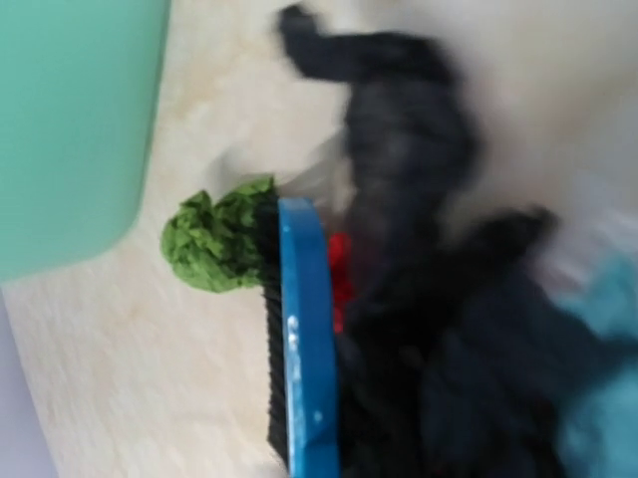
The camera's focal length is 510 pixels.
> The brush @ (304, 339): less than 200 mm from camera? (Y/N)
Y
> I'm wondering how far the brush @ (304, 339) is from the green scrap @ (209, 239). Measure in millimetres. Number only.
73
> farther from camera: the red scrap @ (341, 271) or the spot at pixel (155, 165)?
spot at pixel (155, 165)
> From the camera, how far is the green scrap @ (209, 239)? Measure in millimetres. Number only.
155
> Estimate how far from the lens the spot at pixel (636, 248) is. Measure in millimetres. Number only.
91
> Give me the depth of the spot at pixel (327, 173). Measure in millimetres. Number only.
148
